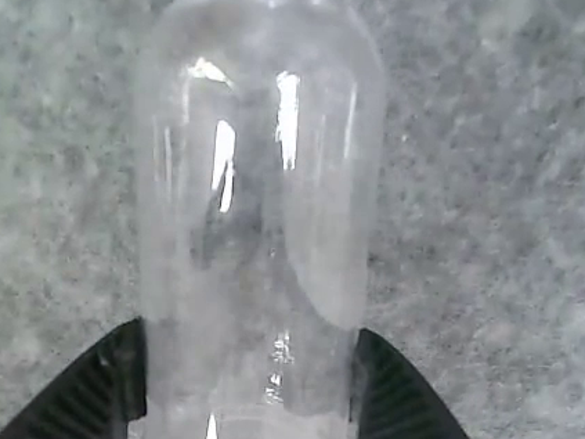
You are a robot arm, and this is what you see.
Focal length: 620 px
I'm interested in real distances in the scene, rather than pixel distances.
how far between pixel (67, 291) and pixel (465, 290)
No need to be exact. Approximately 0.09 metres.
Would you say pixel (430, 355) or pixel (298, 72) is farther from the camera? Pixel (430, 355).
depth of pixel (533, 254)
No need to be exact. Approximately 0.14 metres.
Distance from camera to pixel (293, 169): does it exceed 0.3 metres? No.
